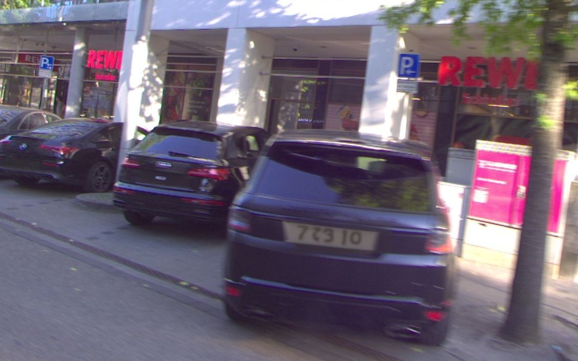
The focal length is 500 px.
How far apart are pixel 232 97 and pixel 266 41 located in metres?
1.64

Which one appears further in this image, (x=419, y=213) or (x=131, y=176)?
(x=131, y=176)

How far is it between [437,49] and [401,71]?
121 inches

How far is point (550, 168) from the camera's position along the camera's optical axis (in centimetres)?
449

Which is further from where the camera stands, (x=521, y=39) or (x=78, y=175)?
(x=78, y=175)

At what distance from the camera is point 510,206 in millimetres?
7273

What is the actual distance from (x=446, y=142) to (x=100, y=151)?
25.9ft

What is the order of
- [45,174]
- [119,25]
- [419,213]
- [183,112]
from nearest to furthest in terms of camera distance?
[419,213] < [45,174] < [119,25] < [183,112]

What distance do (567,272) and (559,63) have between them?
12.0ft

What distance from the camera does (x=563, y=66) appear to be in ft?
14.5

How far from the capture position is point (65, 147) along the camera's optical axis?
9.88 meters

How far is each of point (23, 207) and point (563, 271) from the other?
27.9 feet

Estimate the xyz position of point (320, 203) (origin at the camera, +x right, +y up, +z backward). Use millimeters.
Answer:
(229, -151, -3577)

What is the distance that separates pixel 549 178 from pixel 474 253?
131 inches

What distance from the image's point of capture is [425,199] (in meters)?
3.64

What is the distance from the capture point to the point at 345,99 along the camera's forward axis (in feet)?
49.7

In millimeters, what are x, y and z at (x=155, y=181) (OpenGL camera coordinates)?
(-1800, -4, -7247)

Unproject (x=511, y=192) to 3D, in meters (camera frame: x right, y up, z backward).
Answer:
(3.36, -0.19, -7.27)

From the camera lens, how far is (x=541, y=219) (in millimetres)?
4490

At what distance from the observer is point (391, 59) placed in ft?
30.4

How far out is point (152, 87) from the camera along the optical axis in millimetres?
14945

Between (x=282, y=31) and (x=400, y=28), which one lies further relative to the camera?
(x=282, y=31)

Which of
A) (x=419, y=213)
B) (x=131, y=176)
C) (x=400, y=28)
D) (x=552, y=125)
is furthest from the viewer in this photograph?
(x=131, y=176)
